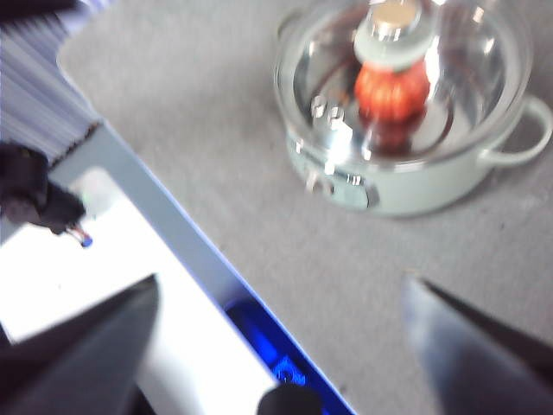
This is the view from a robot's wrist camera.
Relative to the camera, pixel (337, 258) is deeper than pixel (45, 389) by 39.0 centimeters.
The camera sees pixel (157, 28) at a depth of 69.0 centimeters.
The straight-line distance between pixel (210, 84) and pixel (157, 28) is 17.9 centimeters.
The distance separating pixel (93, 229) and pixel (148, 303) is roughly 50.8 centimeters.
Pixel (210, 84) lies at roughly 61.2 centimeters from the camera.
